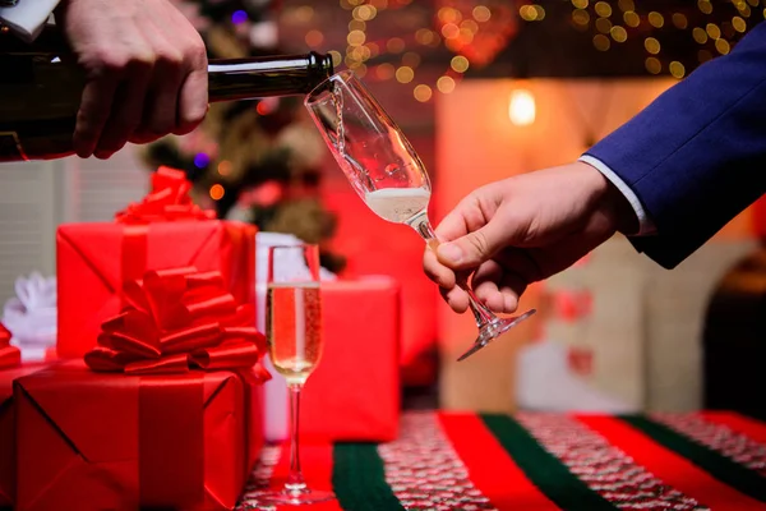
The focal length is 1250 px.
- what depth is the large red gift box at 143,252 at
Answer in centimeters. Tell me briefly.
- The camera is 108.5 centimetres from the large red gift box at 143,252.
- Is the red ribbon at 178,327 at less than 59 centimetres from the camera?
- No.
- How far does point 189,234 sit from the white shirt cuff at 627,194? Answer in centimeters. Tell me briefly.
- I get 37.5 centimetres.
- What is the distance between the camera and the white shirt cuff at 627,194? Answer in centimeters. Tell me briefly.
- 93.4 centimetres or so.
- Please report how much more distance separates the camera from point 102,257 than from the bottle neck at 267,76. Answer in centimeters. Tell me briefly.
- Approximately 17.4 centimetres.
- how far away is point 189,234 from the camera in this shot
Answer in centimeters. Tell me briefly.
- I'd estimate 107.0 centimetres.
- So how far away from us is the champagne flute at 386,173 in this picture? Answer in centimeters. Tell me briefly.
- It's about 89.7 centimetres away.
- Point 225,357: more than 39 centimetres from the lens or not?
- Yes.
